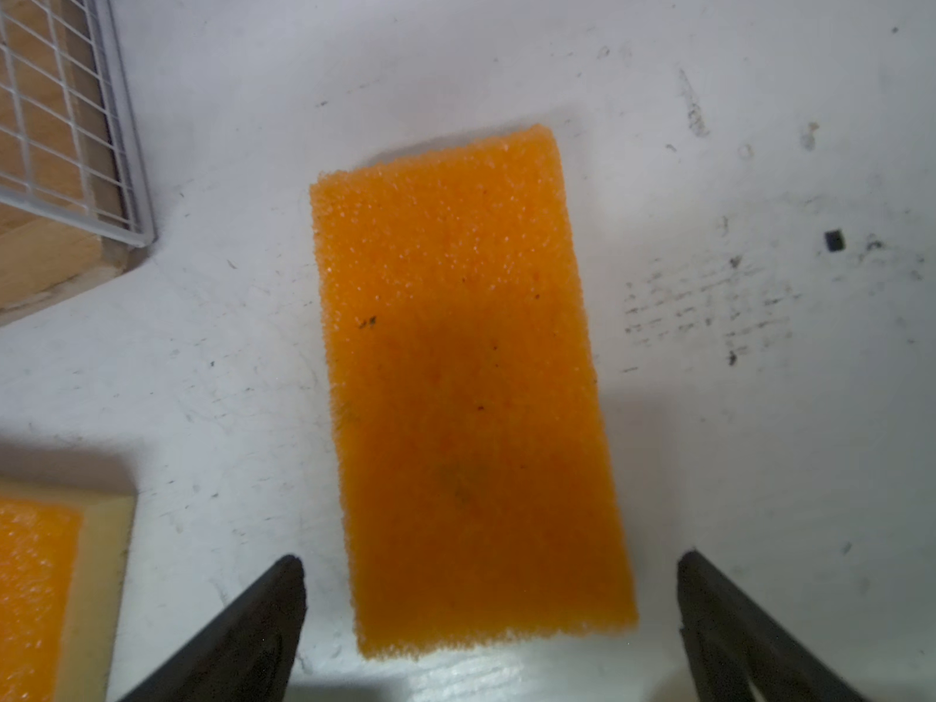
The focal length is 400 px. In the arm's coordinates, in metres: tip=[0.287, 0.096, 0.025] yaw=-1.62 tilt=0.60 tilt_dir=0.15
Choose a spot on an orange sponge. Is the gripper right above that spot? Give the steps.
Orange sponge: at (482, 524)
Spot straight below the gripper: (486, 572)
Gap right in the picture: about -0.002 m
Gap up in the picture: about 0.011 m
Picture right, in the arm's axes = (cos(yaw), sin(yaw)) = (cos(-1.62), sin(-1.62)) = (-0.049, -0.999)
Picture up, in the arm's axes = (-sin(yaw), cos(yaw)) = (0.999, -0.049)
Move = gap right * picture right + gap up * picture up = -0.002 * (-0.049, -0.999) + 0.011 * (0.999, -0.049) = (0.011, 0.001) m
Target = tip + move = (0.287, 0.096) + (0.011, 0.001) = (0.298, 0.097) m
Length of the move = sqrt(0.011^2 + 0.001^2) = 0.011 m
Lined up (within 0.02 m)? 0.011 < 0.02, so yes
